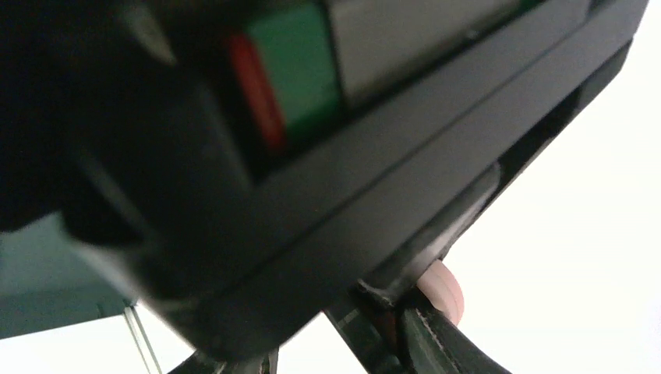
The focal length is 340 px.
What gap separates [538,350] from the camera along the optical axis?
13.46 inches

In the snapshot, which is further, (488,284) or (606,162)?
(488,284)

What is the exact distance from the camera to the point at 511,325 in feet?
1.16

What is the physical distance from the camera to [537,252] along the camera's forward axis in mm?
342

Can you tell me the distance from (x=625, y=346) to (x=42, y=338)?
0.96m

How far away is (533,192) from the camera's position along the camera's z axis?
0.34 m

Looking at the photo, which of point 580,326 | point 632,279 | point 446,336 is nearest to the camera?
point 446,336

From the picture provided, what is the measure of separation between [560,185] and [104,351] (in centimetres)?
88.5

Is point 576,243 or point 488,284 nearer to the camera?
point 576,243

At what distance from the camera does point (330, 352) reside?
1.599 feet

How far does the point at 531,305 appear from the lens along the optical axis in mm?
345

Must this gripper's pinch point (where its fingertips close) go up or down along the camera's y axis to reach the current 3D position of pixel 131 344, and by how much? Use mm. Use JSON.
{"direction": "down", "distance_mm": 320}

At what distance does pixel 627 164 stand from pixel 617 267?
9.5cm

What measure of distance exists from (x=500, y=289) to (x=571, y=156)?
15.3 centimetres

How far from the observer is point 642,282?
298 millimetres

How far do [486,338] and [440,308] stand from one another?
1.143ft

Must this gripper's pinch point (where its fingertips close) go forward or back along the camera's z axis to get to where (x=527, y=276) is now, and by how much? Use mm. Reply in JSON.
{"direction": "forward", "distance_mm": 252}

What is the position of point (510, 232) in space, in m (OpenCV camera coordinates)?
(0.189, 0.049, 0.355)

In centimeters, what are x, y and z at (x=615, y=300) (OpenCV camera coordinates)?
(26.2, 10.6, 30.9)

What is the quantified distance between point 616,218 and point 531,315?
124mm

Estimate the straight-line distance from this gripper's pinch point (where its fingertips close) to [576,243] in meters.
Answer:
0.33

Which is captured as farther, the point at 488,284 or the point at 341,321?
the point at 488,284

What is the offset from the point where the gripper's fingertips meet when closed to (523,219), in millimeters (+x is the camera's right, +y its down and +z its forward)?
(197, 0, 254)

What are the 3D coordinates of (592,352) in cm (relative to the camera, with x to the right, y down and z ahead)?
(24.8, 15.9, 31.8)

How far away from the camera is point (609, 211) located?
0.31 meters

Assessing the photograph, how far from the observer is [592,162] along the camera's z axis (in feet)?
1.04

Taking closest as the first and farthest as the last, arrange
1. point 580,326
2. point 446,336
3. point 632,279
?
point 446,336 → point 632,279 → point 580,326
